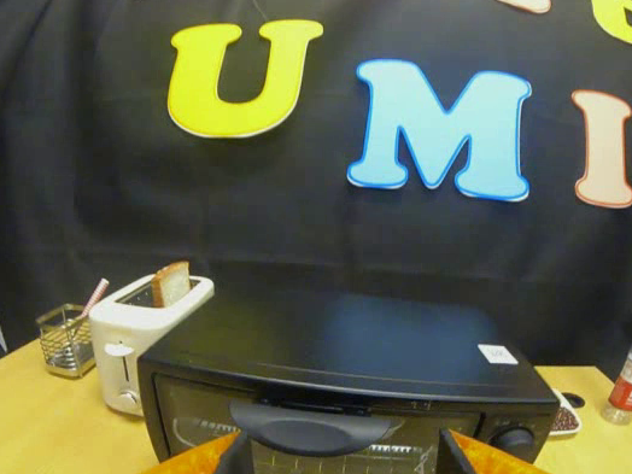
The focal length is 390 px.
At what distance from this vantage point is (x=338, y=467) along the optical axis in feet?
0.791

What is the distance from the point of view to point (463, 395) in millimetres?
226

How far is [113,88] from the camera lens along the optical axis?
0.783 metres

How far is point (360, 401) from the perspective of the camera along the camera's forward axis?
0.758 ft

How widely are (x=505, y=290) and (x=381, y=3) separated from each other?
776 millimetres

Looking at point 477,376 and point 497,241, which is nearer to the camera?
point 477,376

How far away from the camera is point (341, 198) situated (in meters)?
0.760

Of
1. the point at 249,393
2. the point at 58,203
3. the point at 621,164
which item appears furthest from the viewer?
the point at 58,203

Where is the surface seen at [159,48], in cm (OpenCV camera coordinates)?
(-37.1, -51.5, 77.6)

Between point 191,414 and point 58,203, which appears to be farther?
point 58,203

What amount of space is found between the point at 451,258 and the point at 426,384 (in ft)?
1.779

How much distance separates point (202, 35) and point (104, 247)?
0.584m

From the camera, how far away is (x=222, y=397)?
24.3 centimetres

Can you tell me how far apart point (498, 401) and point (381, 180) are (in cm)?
58.6

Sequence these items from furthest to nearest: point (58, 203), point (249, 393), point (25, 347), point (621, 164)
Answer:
point (58, 203)
point (621, 164)
point (25, 347)
point (249, 393)

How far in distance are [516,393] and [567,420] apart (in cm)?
27.5

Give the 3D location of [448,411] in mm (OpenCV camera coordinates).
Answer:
(85, 130, 224)

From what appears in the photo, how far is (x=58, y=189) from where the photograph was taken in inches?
30.81

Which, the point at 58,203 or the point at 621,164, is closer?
the point at 621,164

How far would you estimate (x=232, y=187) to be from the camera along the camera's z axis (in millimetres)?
776

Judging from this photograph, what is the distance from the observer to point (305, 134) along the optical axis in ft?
2.489

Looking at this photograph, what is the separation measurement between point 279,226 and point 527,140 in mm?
546

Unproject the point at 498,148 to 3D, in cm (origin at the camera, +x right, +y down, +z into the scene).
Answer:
(35.9, -21.5, 72.1)
